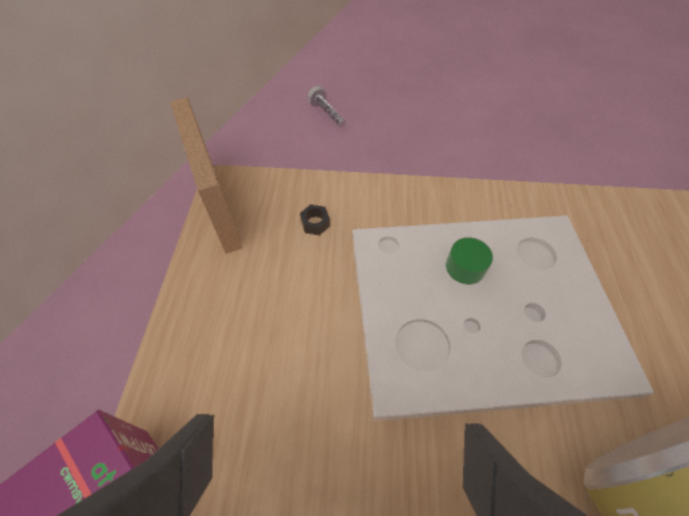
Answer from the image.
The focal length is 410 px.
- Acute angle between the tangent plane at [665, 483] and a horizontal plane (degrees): 60
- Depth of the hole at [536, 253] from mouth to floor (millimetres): 4
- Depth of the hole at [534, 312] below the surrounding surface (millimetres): 6
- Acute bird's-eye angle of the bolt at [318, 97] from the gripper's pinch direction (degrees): 56
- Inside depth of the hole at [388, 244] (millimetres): 3
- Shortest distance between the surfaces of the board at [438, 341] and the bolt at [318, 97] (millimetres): 94
